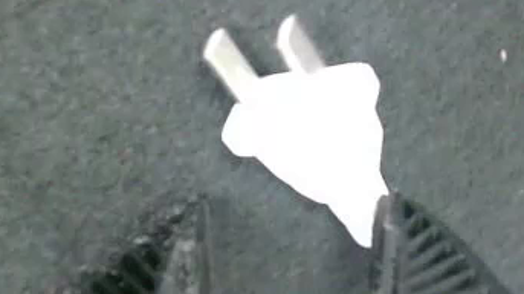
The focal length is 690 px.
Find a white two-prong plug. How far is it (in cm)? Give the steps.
Position in the image: (303, 117)
Edge pixels: (268, 170), (345, 63)
Size in the image = sqrt((345 - 268)^2 + (170 - 63)^2) = 132 px
Physical size ≈ 2.4 cm
Depth = focal length * physical size / size in the image = 690 * 2.4 / 132 = 12.5 cm
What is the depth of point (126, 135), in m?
0.118
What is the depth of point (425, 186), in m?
0.141
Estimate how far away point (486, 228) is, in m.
0.151
